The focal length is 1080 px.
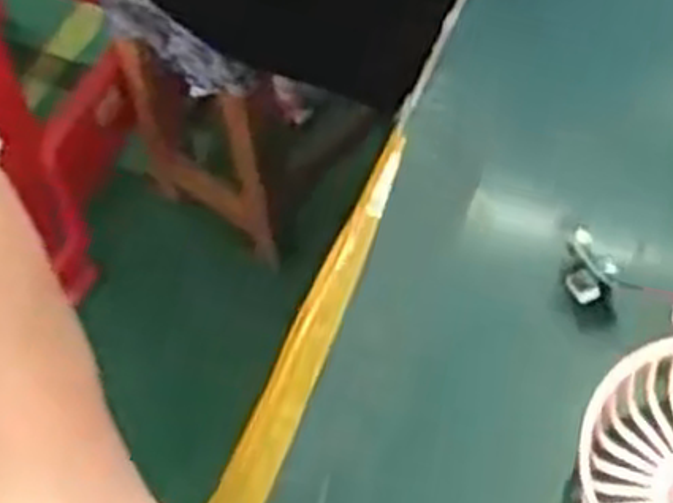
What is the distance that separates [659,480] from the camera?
0.365m

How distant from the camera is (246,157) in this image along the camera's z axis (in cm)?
122.4

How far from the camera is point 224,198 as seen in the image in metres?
1.254

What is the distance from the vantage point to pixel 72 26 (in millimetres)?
1410

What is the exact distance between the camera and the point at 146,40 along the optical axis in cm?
104.6

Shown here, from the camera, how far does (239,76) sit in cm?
98.8

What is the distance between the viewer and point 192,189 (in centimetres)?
128.9

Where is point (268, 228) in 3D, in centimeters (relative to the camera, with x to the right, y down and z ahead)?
(-7.3, -2.8, 123.8)

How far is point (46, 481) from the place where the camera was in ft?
1.053

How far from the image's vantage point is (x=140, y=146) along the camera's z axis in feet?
4.239
